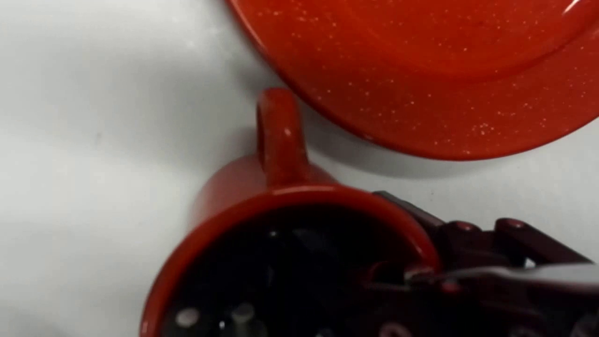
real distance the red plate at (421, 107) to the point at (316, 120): 0.050 m
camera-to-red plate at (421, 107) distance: 0.160 m
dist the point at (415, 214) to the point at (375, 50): 0.076 m
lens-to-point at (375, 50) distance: 0.157 m
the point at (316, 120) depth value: 0.172 m
